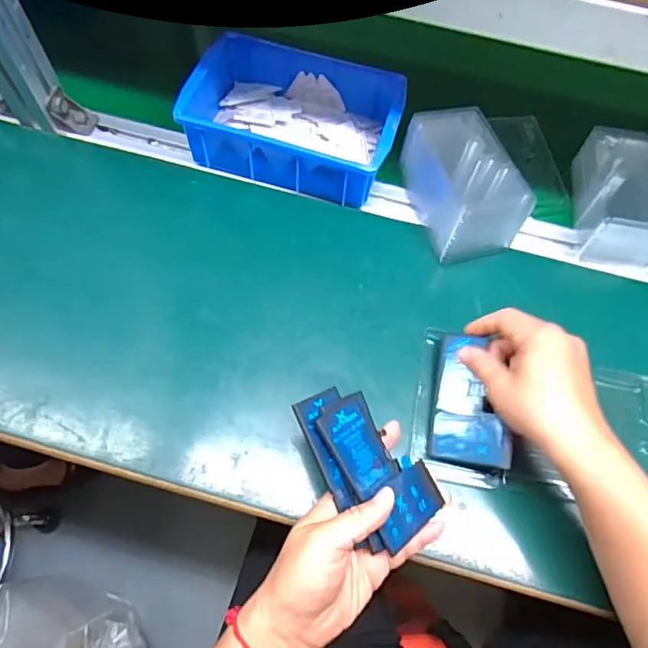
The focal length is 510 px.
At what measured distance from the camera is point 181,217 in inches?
19.51

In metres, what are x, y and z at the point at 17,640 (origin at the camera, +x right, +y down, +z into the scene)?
(-0.454, 0.469, 0.753)

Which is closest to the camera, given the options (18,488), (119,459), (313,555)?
(313,555)

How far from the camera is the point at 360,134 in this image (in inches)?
20.28

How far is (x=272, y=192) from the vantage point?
0.51 metres

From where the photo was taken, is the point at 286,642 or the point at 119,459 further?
the point at 119,459

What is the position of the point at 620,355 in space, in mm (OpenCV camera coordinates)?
(266, 28, 457)

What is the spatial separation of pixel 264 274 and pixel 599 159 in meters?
0.34

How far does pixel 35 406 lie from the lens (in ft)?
1.34

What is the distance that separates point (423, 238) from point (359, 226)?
0.06 metres

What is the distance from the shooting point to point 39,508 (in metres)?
0.97

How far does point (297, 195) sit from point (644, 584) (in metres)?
0.41

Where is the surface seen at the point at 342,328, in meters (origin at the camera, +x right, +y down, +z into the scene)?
(0.017, 0.004, 0.456)

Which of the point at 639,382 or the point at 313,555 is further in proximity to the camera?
the point at 639,382

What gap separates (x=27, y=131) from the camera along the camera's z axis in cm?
53.6

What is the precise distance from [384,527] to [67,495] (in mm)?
850

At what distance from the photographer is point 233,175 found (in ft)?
1.68

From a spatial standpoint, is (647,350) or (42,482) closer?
(647,350)

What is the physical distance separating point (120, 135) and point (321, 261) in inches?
10.12

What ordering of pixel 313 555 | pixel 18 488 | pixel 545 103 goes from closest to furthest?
pixel 313 555
pixel 545 103
pixel 18 488

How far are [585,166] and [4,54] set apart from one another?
54.3 cm

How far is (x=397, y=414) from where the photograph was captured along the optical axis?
0.42 metres

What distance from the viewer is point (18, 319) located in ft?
1.44
